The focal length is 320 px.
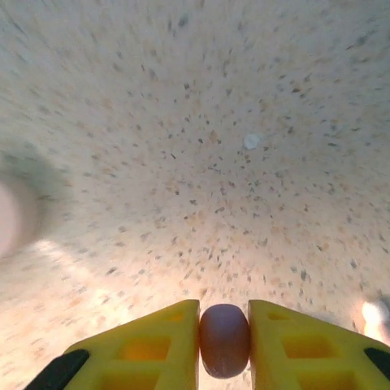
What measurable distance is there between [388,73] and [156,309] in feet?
0.536

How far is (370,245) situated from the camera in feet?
0.508

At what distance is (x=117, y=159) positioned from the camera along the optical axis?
15.7cm

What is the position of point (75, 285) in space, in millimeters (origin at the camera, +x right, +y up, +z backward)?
(-60, -45, -163)

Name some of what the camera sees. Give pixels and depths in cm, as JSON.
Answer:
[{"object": "small purple earbud", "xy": [224, 340], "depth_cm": 8.2}, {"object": "white bud", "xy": [375, 313], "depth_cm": 14.9}]

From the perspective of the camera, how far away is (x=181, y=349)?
6.4 centimetres

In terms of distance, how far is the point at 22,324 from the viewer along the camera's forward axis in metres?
0.166

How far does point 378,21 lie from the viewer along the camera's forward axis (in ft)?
0.476

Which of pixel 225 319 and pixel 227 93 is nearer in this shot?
pixel 225 319

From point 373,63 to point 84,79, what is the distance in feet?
0.455

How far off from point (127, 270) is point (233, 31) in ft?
0.416

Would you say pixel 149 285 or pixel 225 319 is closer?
pixel 225 319

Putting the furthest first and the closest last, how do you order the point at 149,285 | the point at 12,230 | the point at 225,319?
1. the point at 149,285
2. the point at 12,230
3. the point at 225,319

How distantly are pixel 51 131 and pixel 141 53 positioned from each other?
2.23 inches

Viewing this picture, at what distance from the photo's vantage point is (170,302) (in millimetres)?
162

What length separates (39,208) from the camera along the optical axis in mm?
160

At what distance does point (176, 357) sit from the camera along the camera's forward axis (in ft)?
0.203

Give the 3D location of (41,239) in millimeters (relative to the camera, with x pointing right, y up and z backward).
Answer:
(-75, -22, -162)
